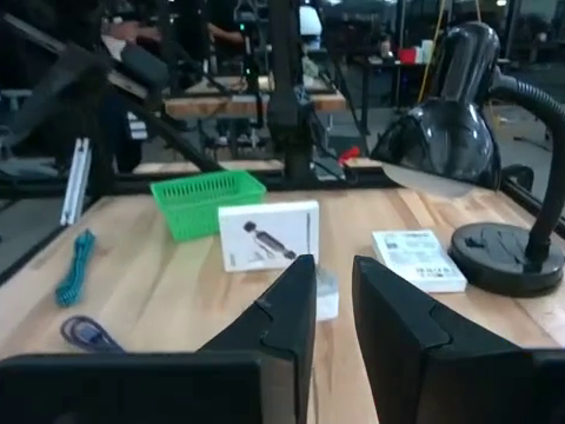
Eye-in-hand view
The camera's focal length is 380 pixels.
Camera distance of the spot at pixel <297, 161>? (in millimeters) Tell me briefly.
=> The range from the camera to the spot at pixel <297, 161> is 700 millimeters.
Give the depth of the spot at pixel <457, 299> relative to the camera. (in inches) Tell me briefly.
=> In camera coordinates, the spot at pixel <457, 299> has a depth of 16.0 inches.
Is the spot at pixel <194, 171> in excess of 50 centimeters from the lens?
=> yes
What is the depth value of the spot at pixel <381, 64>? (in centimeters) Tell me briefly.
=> From where the picture was taken, the spot at pixel <381, 64> is about 388.3 centimeters away.
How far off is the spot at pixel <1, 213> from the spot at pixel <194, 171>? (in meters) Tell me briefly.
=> The distance from the spot at pixel <194, 171> to the spot at pixel <1, 213> is 2.725 meters.
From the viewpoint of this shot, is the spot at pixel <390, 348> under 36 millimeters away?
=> no
